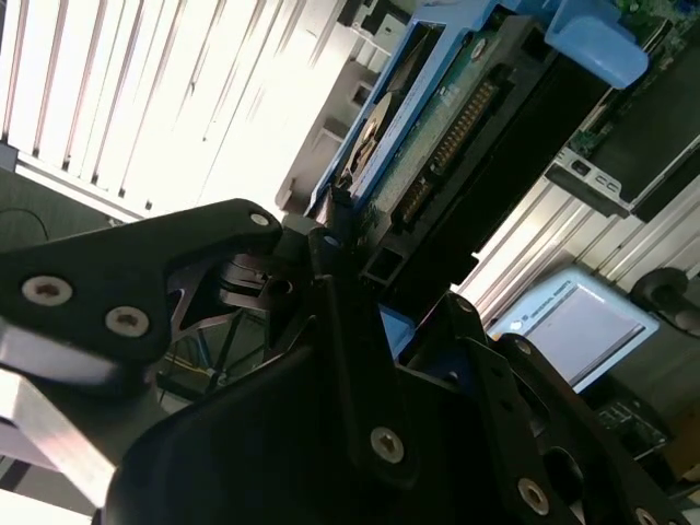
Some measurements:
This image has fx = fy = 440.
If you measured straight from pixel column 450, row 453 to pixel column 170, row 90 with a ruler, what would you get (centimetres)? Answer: 58.3
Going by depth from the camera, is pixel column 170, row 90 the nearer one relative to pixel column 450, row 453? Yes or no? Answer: No
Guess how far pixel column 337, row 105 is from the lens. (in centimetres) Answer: 54.7
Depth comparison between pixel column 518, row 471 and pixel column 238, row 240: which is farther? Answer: pixel column 238, row 240
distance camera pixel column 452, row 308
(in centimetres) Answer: 12.2
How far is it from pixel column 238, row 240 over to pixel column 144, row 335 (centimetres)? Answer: 3.6
